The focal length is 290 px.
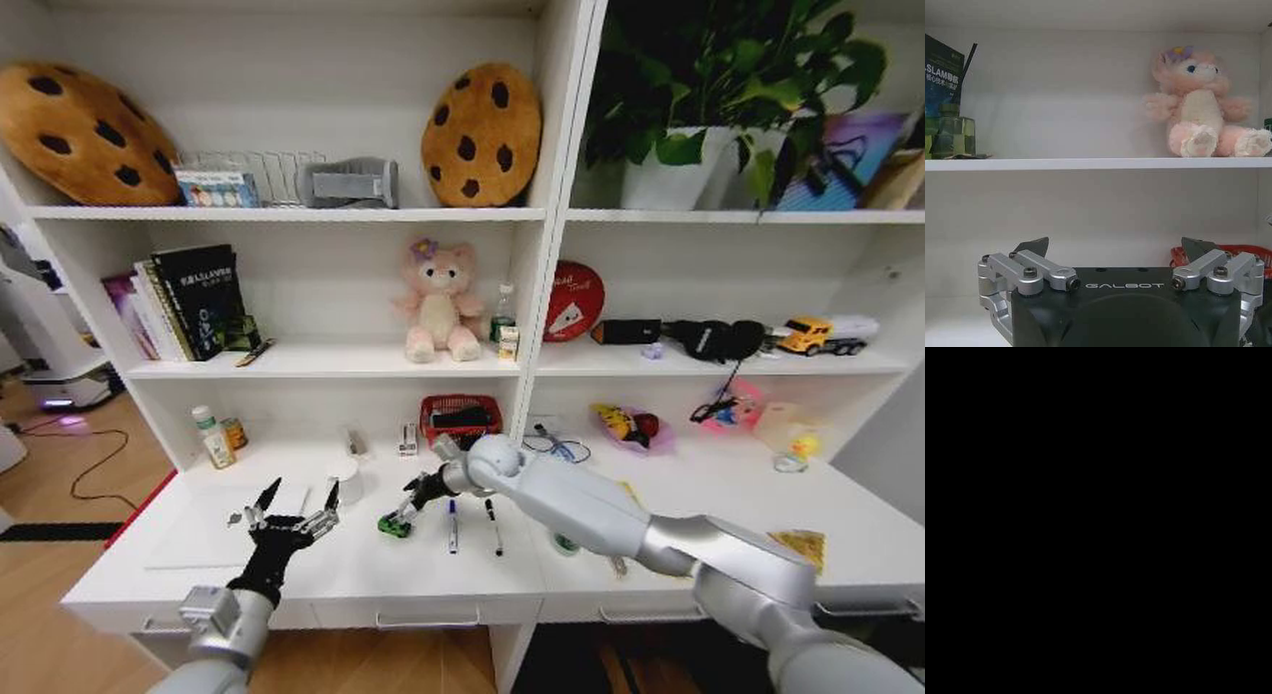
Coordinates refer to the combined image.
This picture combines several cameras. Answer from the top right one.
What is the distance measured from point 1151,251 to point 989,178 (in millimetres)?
455

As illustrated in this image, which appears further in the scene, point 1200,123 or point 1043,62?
point 1043,62

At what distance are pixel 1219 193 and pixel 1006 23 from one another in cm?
67.4

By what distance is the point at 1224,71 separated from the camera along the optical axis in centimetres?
66.6

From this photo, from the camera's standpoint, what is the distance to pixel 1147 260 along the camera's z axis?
742 mm

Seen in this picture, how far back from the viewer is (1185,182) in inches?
29.16

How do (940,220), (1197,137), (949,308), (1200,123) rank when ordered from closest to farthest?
1. (1197,137)
2. (1200,123)
3. (949,308)
4. (940,220)

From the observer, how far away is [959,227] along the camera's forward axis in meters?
0.715

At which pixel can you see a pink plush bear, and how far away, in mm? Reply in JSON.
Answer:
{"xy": [1197, 108], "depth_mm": 611}

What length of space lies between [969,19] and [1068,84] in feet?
0.860

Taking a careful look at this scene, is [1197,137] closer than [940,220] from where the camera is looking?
Yes

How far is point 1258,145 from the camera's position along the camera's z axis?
54.0cm

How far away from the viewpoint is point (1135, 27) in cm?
68.9

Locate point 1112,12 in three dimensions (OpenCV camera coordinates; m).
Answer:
(0.031, -0.353, 0.626)

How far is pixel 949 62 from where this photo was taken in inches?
25.58

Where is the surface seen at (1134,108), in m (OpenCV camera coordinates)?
(0.091, -0.164, 0.724)

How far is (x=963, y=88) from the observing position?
0.702 m

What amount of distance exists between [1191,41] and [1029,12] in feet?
1.312
